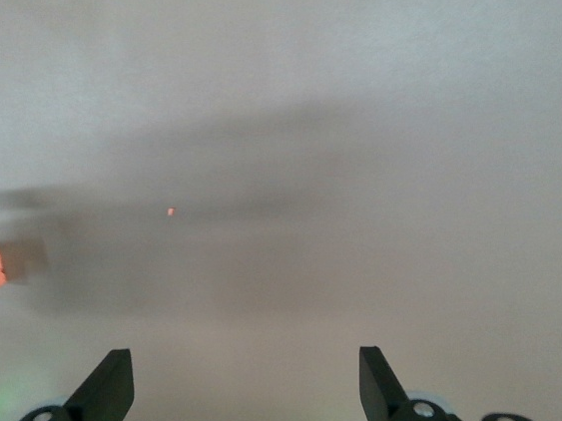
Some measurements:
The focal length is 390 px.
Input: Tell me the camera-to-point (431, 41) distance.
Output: 17.8 inches
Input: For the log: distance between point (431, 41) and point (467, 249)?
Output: 10.7 inches
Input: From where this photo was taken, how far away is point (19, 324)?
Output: 29.4 inches
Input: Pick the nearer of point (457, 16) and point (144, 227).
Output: point (457, 16)
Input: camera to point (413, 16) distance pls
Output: 17.6 inches
